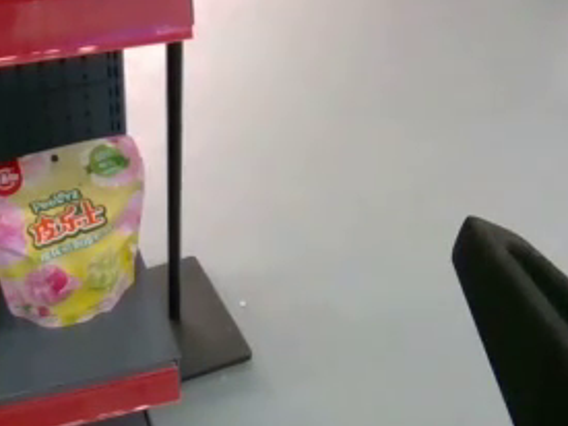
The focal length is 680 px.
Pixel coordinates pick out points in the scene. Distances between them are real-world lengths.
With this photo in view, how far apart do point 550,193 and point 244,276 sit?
0.882m

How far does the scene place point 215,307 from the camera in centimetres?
139.6

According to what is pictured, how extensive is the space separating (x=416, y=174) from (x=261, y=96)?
496 millimetres

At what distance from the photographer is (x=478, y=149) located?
2030 mm

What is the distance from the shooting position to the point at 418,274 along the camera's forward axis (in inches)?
64.49

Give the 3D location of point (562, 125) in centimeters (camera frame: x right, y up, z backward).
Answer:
(77.6, 24.2, -218.0)

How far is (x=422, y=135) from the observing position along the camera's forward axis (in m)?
2.035

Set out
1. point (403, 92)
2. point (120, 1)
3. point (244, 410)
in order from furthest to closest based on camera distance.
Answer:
point (403, 92)
point (244, 410)
point (120, 1)

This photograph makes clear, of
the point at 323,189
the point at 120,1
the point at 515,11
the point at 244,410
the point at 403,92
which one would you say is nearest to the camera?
the point at 120,1

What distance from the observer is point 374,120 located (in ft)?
6.720

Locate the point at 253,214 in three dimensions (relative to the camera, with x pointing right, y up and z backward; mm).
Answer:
(-78, -5, -1700)

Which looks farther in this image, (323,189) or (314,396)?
(323,189)

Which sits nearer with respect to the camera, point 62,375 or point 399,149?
point 62,375

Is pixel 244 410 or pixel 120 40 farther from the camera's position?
pixel 244 410

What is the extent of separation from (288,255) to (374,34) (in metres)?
1.071

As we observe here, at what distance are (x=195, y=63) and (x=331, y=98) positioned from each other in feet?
1.389

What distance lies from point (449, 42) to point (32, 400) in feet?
6.752

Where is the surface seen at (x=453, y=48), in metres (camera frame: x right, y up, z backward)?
(0.524, 0.519, -2.391)

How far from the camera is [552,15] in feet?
8.644

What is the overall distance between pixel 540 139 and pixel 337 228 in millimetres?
738

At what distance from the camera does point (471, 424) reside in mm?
1345

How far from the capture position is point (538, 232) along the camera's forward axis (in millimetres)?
1818

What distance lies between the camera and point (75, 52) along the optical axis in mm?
410
